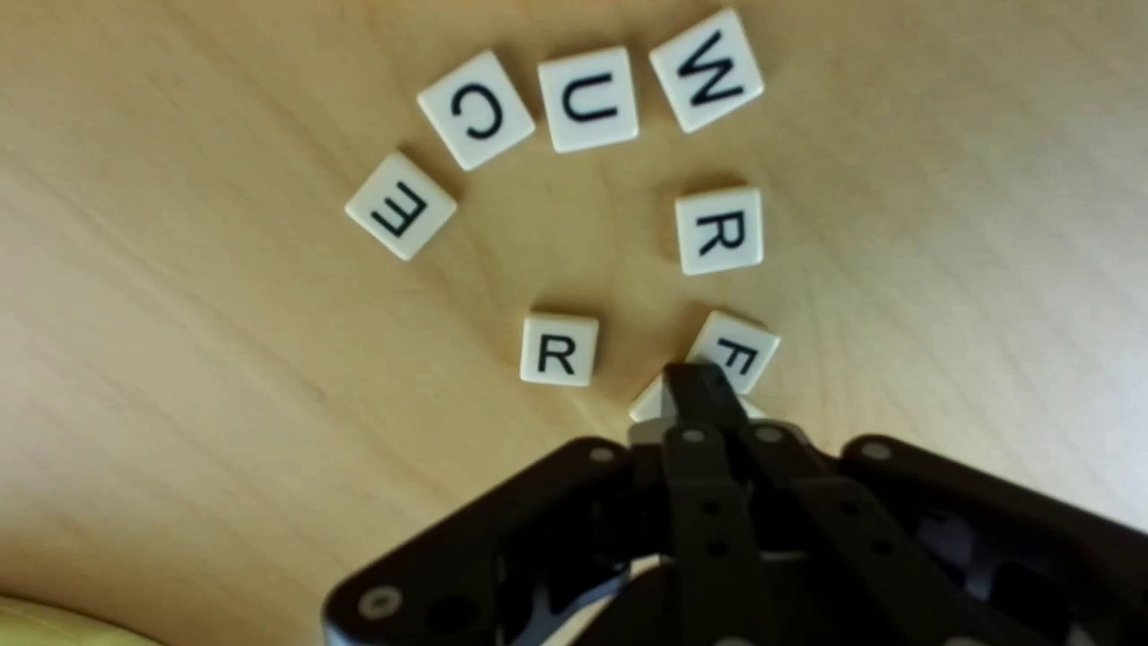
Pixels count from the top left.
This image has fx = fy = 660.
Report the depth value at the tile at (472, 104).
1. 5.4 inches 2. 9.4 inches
1
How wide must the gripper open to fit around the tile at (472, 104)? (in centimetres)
1.9 centimetres
